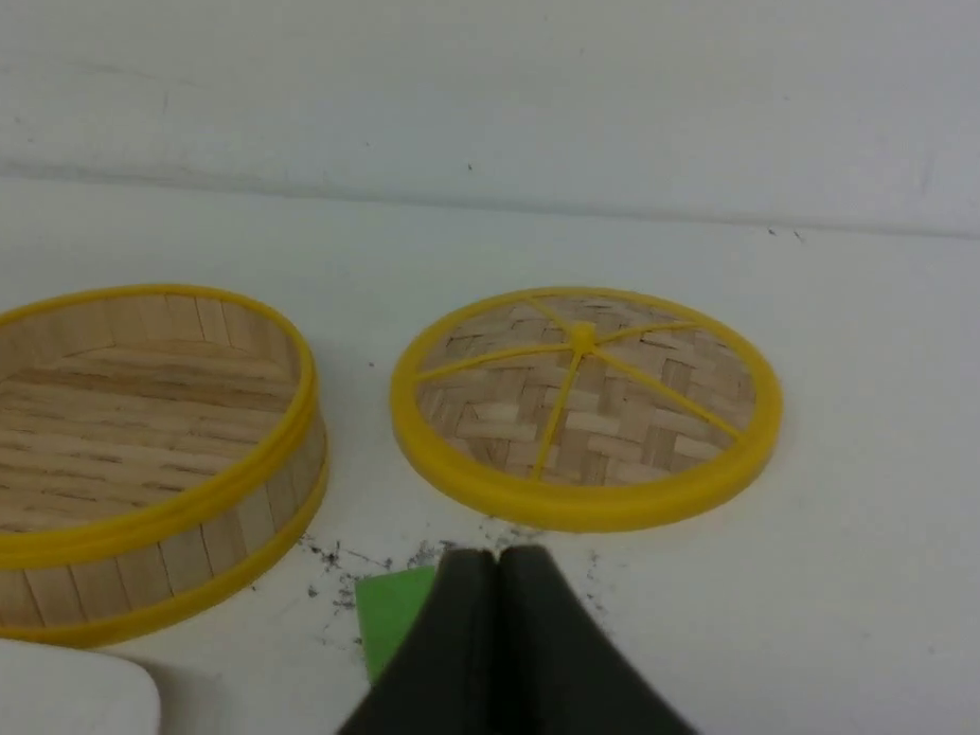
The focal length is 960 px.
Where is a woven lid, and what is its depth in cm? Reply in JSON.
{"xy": [587, 402], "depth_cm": 49.9}
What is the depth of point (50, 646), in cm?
38.9
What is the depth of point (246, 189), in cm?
83.7
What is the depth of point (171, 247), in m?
0.755
